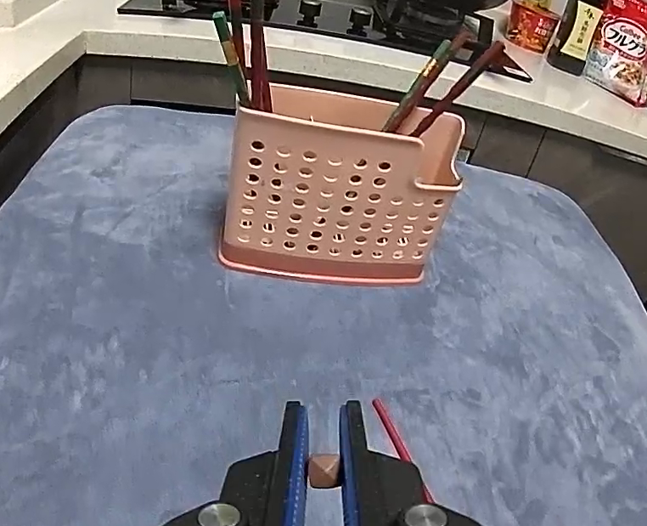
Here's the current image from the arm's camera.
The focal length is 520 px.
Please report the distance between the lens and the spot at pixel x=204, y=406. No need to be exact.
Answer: From where the picture was taken, the spot at pixel x=204, y=406 is about 33 centimeters away.
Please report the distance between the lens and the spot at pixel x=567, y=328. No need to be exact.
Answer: From where the picture was taken, the spot at pixel x=567, y=328 is about 47 centimeters away.
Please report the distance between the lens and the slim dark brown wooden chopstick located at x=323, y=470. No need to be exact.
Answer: From where the picture was taken, the slim dark brown wooden chopstick located at x=323, y=470 is about 12 centimeters away.
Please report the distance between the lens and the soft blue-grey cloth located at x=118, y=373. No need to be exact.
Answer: From where the picture was taken, the soft blue-grey cloth located at x=118, y=373 is about 33 centimeters away.
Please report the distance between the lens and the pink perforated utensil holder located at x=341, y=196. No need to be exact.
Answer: From where the picture was taken, the pink perforated utensil holder located at x=341, y=196 is about 40 centimeters away.
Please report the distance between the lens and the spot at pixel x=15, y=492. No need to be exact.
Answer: From where the picture was taken, the spot at pixel x=15, y=492 is about 25 centimeters away.
